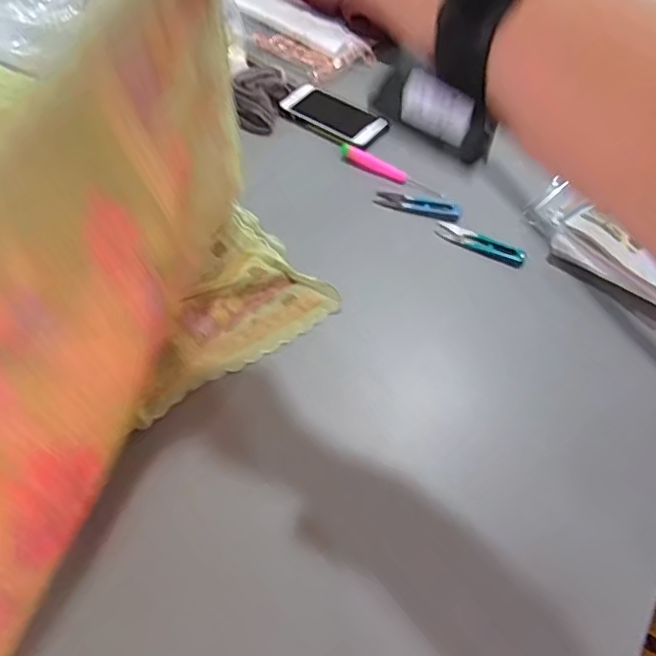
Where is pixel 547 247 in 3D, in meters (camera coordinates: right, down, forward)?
(0.247, -0.087, 0.627)

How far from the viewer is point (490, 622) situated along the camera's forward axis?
405 millimetres

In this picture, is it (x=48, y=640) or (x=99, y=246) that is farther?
(x=48, y=640)

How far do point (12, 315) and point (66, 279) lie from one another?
3.7 centimetres

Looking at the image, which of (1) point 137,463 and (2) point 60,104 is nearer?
(2) point 60,104

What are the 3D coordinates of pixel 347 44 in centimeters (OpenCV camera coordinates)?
(2.8, -37.6, 79.1)

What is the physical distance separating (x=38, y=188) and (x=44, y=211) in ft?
0.041

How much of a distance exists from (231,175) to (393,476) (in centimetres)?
31.8

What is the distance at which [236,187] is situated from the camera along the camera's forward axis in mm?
564

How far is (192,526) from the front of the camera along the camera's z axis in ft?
1.642

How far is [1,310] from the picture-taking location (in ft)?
1.040

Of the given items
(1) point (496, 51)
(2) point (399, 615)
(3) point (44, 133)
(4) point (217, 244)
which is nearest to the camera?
(1) point (496, 51)

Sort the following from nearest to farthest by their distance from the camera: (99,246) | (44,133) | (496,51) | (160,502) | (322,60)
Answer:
(496,51)
(44,133)
(99,246)
(160,502)
(322,60)

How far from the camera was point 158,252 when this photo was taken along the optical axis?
40.4 cm

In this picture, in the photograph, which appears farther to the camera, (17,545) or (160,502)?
(160,502)

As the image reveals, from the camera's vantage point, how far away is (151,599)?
46.9 cm

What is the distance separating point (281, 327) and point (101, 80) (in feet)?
0.930

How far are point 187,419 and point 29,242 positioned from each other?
0.781ft

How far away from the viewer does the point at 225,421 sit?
1.710 ft

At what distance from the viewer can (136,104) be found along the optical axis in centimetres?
35.6

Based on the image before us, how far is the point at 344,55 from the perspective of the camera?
79.9cm

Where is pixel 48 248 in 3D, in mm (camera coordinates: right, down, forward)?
(-160, -44, 333)

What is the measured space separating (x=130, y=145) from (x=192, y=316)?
0.225 metres
